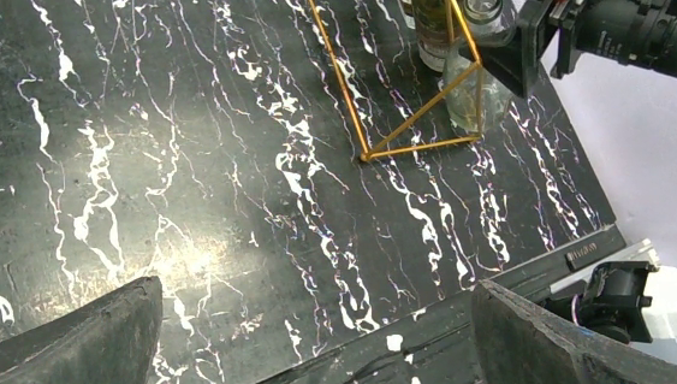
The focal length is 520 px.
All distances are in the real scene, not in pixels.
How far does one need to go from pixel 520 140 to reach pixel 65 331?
0.765 meters

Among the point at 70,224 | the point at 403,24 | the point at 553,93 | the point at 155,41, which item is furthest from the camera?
the point at 553,93

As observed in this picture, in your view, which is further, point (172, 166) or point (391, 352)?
point (391, 352)

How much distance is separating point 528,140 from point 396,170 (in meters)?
0.264

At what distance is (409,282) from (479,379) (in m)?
0.140

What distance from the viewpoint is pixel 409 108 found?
0.696 m

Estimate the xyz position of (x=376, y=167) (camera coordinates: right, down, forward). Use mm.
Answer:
(46, -28, 633)

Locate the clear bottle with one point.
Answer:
(464,101)

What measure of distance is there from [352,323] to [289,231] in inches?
4.63

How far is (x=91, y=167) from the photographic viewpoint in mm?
472

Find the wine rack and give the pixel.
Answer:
(328,43)

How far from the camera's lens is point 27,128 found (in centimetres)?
45.8

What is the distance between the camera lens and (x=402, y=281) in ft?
1.944

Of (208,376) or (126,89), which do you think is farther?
(126,89)

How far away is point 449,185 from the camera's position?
0.680 m

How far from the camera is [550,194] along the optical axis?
773mm

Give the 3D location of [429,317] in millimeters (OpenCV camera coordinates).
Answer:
(105, 145, 597)

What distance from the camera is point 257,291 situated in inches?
19.88

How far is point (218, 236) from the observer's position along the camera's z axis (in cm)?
50.6
